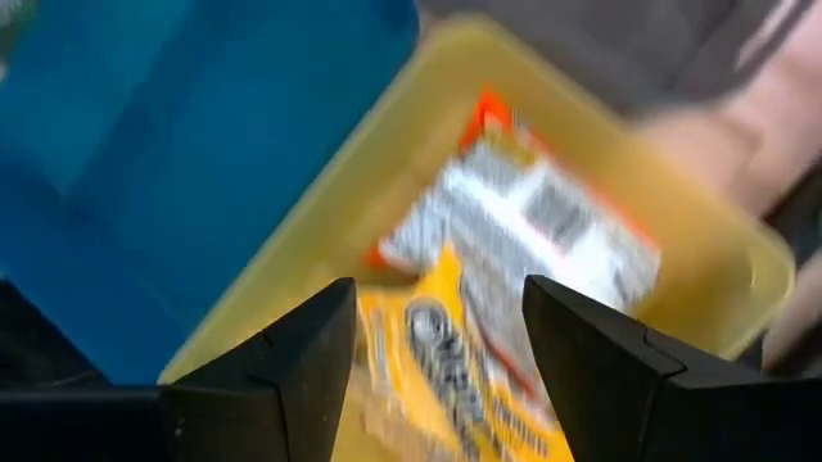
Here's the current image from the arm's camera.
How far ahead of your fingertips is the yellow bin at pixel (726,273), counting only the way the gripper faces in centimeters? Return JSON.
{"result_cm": 7.9}
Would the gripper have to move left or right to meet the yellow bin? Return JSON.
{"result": "right"}
